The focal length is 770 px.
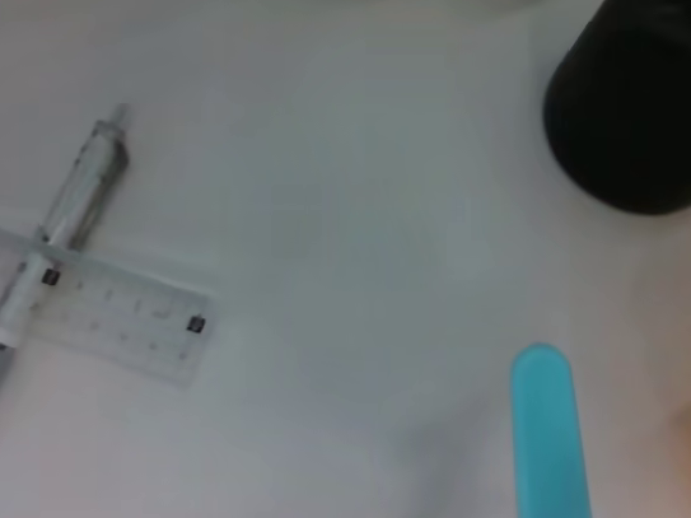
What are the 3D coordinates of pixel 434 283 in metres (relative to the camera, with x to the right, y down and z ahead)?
(0.033, 0.009, 0.280)

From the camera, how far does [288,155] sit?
11.36 inches

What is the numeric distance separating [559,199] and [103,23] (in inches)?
7.33

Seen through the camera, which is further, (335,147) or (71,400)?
(335,147)

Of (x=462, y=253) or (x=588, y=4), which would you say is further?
(x=588, y=4)

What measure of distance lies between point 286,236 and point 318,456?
78mm

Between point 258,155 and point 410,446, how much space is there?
0.12 metres

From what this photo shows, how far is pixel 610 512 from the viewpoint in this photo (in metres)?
0.26

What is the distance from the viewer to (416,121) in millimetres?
299

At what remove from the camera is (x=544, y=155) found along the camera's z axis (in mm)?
300

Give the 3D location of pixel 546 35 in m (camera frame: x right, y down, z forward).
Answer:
(0.083, -0.093, 0.316)

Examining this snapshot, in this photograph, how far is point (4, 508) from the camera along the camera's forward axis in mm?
243

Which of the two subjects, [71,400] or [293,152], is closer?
[71,400]

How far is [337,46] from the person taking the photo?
0.30 meters

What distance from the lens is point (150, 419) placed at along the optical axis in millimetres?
256

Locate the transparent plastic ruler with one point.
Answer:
(87, 303)

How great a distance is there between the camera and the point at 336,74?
30.1 centimetres

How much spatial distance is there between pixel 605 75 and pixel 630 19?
0.02m
